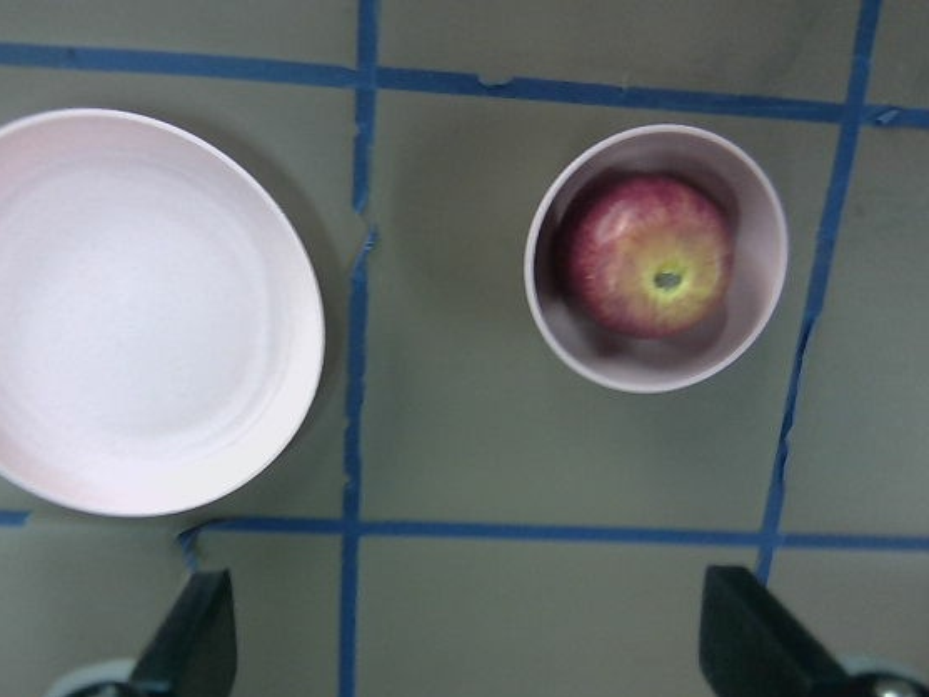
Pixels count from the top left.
Need the left-right offset of the apple at <646, 250> wrt the fingertips. I need it in metres. Answer: Close to 0.086 metres right.
What is the depth gap between the gripper fingertips and the apple at <646, 250>, along the approach direction only, in metres? Answer: Approx. 0.195 metres.
Tell me the sideways distance I'd have to cover to line up with the bowl at <689, 154>. I need it in metres. Answer: 0.112 metres right, roughly.
